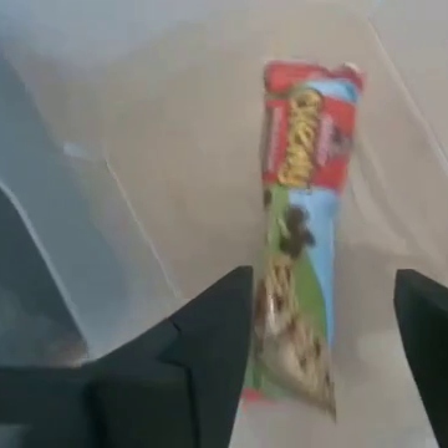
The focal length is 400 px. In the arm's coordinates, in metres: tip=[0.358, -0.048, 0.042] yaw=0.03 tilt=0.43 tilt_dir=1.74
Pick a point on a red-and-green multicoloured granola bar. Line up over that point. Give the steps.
Red-and-green multicoloured granola bar: pixel (301, 224)
Spot straight below the gripper: (321, 286)
Gap right in the image: about -0.006 m
Gap up in the image: about 0.019 m
Image right, in the arm's axes = (cos(yaw), sin(yaw)) = (cos(0.03), sin(0.03)) = (1.000, 0.030)
Image up, in the arm's axes = (-sin(yaw), cos(yaw)) = (-0.030, 1.000)
Move = gap right * image right + gap up * image up = -0.006 * (1.000, 0.030) + 0.019 * (-0.030, 1.000) = (-0.007, 0.019) m
Target = tip + move = (0.358, -0.048) + (-0.007, 0.019) = (0.351, -0.029) m
Length of the move = sqrt((-0.007)^2 + 0.019^2) = 0.02025 m
Lined up before the move (within 0.02 m)? 0.02025 >= 0.02, so no
